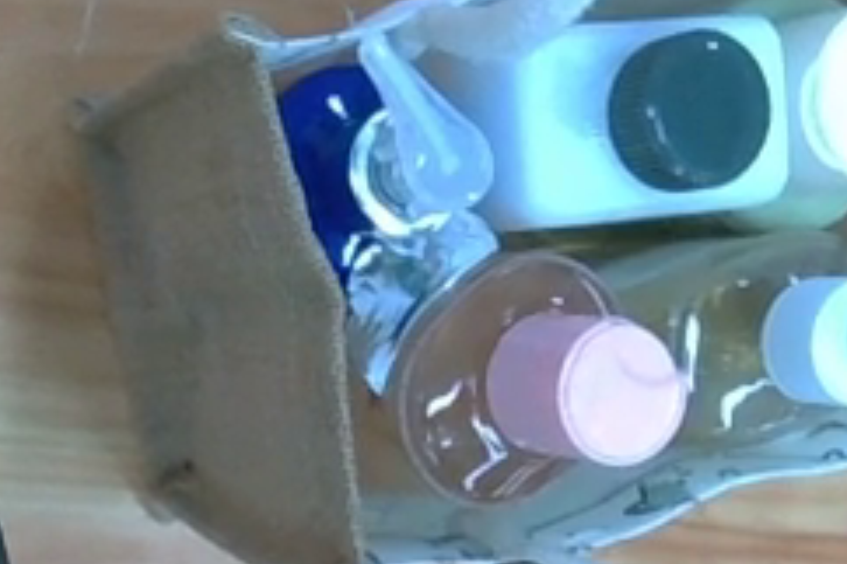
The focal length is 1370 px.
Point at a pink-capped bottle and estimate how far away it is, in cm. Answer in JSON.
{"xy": [519, 373], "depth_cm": 28.5}
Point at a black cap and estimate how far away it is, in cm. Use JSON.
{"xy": [691, 99], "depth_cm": 30.1}
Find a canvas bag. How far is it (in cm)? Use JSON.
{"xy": [253, 415], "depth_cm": 35.6}
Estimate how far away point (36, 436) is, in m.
0.440
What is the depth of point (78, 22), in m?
0.434
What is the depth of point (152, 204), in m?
0.376
